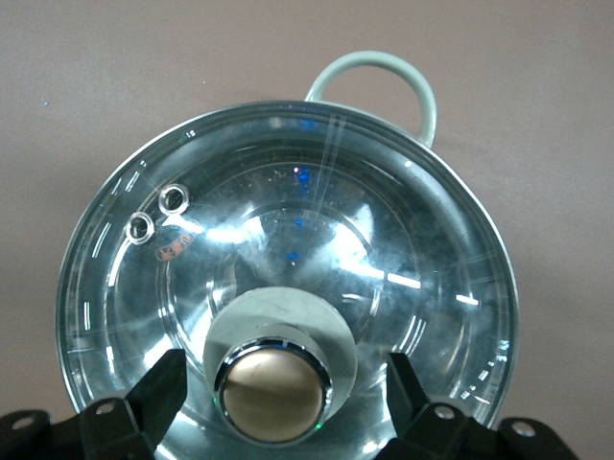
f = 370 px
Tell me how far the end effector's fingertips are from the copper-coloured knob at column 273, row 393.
29 millimetres
